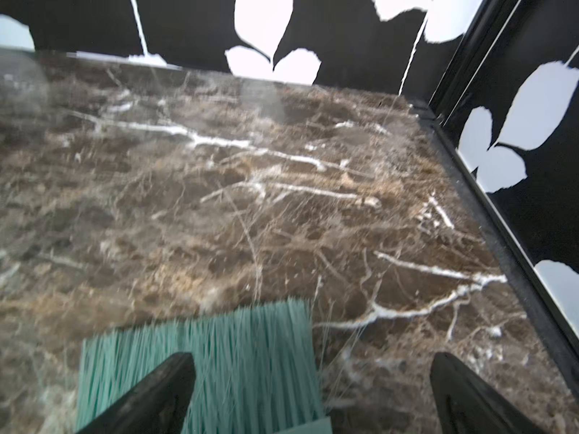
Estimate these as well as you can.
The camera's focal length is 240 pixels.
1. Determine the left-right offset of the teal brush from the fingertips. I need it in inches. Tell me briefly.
Something like 1.5 inches to the left.
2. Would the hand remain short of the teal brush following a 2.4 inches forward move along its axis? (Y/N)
N
